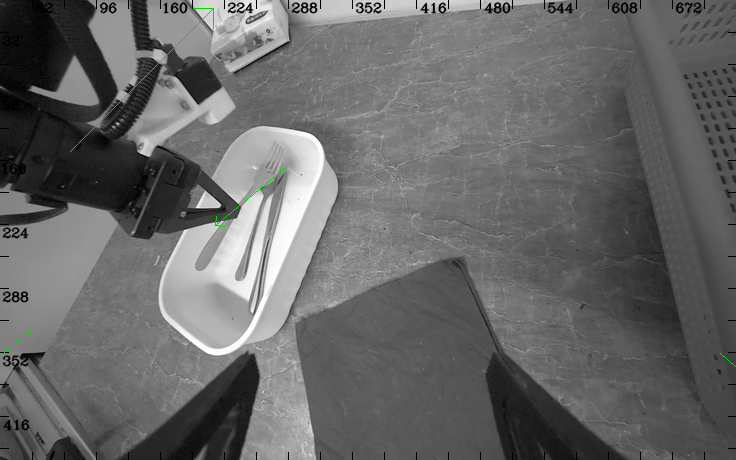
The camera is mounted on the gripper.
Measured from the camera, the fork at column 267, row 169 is 39.0 cm away.
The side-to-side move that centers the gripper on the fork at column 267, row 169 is 15.3 cm left.
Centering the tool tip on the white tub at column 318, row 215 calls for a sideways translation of 6.0 cm left.
